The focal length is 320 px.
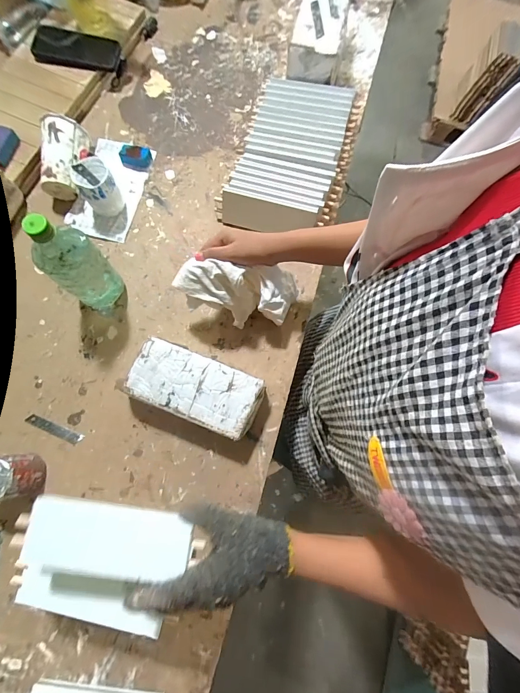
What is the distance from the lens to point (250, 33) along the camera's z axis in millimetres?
839

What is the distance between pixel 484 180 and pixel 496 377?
12.7 cm

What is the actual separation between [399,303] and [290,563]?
0.981ft

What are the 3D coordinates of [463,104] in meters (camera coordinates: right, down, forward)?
(1.077, -1.279, 1.692)

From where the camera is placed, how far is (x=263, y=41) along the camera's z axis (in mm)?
831

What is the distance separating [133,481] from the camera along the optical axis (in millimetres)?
517

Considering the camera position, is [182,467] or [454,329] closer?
[454,329]

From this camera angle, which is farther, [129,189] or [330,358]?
[129,189]

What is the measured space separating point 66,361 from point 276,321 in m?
0.382

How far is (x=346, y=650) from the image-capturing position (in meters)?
1.186

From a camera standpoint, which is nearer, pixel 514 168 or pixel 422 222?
pixel 514 168

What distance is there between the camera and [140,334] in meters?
0.581

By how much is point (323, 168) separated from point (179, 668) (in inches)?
33.29

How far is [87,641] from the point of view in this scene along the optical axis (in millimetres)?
462

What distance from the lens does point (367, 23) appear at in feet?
2.724

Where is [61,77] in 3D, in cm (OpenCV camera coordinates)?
(-44.3, -60.2, 71.7)

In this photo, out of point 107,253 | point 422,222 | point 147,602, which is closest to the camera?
point 422,222

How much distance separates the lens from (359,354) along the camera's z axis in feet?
0.955

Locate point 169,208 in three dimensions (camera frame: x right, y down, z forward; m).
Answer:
(-0.188, -0.286, 0.665)

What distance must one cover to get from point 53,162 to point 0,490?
0.576 metres

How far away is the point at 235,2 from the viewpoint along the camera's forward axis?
2.926 ft

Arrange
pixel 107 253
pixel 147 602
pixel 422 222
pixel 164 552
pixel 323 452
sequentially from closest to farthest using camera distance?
1. pixel 422 222
2. pixel 147 602
3. pixel 164 552
4. pixel 323 452
5. pixel 107 253

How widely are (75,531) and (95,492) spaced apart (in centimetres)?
17.3
